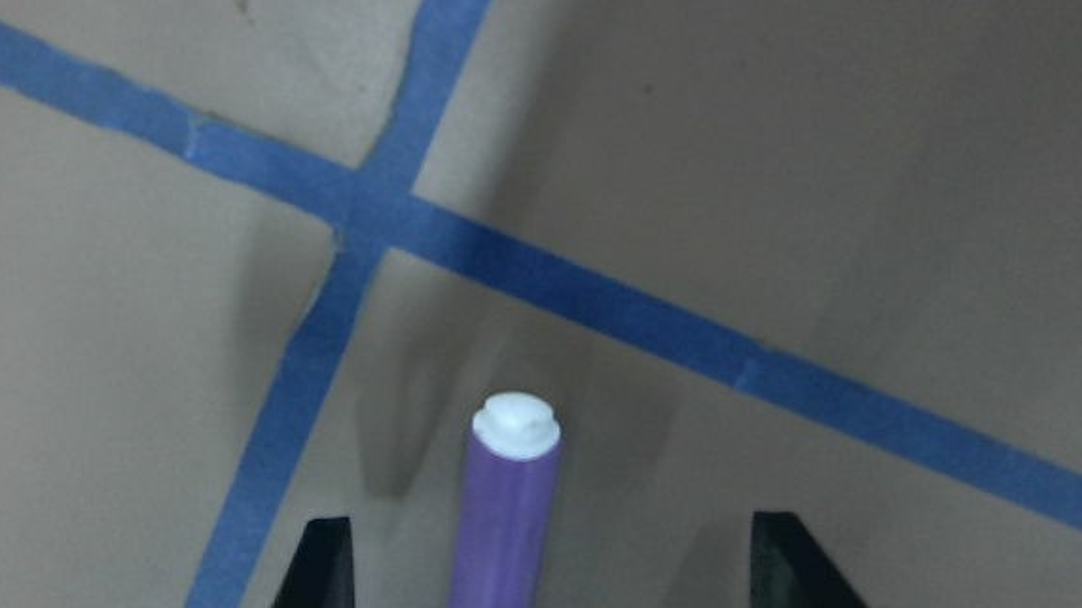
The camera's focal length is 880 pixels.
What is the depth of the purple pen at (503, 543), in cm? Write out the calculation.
True size ≈ 1.5 cm
Opposite edges: (458, 538), (543, 548)
Apparent size = √((543 − 458)² + (548 − 538)²) = 86 px
Depth = focal length × true size / apparent size = 880 × 1.5 / 86 = 15.3 cm
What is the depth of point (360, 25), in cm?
13.8
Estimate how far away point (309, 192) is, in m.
0.146
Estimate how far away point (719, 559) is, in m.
0.165
